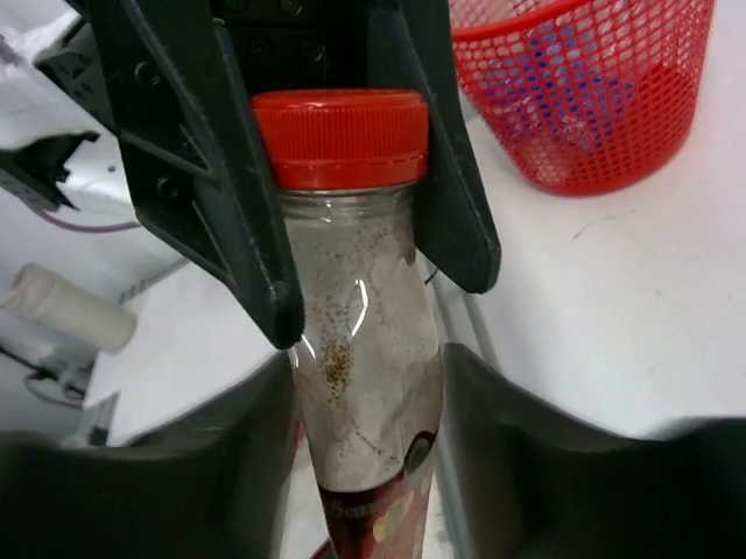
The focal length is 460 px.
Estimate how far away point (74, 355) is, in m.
1.098
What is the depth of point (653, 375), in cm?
35.0
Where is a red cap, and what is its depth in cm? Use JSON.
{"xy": [330, 139], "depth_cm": 9.1}
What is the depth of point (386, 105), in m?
0.094
